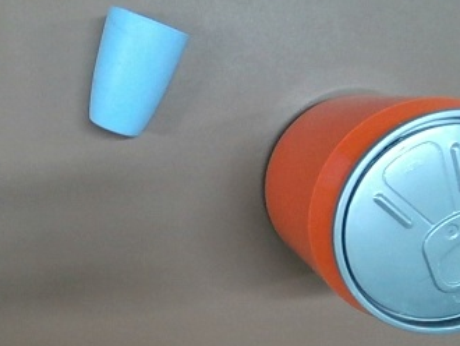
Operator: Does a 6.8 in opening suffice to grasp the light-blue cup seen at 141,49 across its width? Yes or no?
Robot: yes
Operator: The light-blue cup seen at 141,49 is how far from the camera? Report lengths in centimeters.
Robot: 48.6 cm
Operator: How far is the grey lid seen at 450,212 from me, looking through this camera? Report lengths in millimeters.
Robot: 380 mm
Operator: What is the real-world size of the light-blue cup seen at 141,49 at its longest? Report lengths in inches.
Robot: 4.3 in
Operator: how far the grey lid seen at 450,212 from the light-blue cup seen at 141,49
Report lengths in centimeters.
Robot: 28.9 cm
